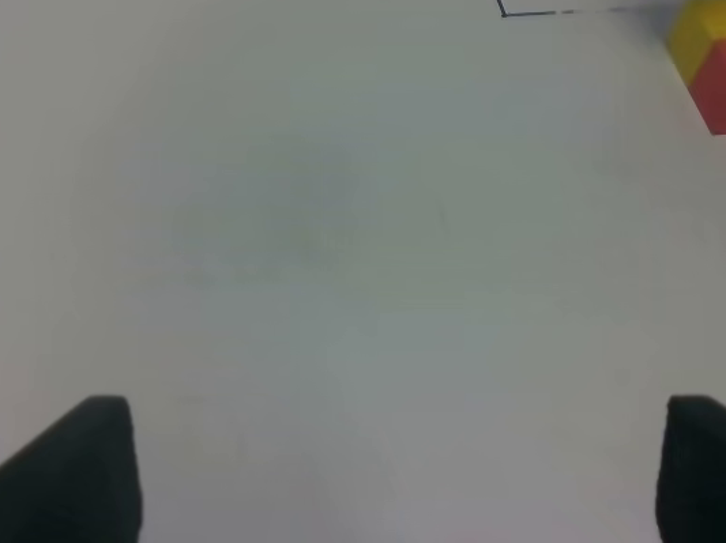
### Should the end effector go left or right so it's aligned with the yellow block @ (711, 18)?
right

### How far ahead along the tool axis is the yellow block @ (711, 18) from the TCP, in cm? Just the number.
39.4

